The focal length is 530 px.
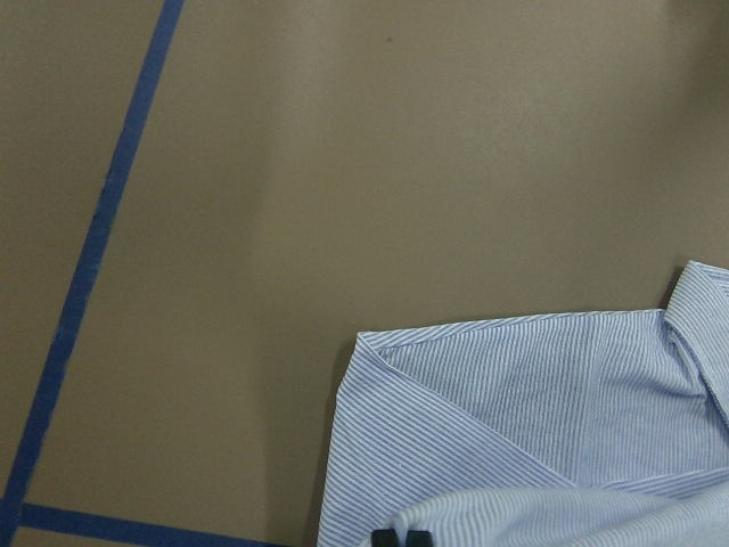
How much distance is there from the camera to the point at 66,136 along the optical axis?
0.859 feet

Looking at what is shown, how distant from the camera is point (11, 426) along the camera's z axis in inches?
9.34

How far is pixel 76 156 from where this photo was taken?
261 mm

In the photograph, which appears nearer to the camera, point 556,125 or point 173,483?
point 173,483

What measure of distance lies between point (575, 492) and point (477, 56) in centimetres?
24.9

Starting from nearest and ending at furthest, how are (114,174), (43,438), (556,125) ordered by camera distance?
(43,438) → (114,174) → (556,125)

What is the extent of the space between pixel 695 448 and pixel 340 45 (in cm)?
30.7

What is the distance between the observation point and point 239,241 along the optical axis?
271mm

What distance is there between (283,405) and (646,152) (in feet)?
0.880

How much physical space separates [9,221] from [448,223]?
0.721 feet

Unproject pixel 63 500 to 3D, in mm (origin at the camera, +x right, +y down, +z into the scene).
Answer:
(-135, 101, 237)

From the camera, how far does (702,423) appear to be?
1.006 feet

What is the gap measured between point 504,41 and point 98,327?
10.99 inches

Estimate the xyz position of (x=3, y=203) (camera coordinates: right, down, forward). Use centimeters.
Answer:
(-17.2, -3.5, 25.1)

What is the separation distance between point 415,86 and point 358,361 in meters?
0.161

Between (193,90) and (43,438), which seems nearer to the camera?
(43,438)

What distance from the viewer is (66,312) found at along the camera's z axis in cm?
24.9

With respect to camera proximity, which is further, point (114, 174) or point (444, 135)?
point (444, 135)

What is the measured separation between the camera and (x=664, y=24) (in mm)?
351

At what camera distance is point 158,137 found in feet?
0.892

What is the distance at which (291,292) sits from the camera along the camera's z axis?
0.892ft

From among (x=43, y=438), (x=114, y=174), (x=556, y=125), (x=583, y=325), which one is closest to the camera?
(x=43, y=438)

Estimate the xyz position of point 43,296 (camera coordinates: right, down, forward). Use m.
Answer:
(-0.151, 0.010, 0.248)
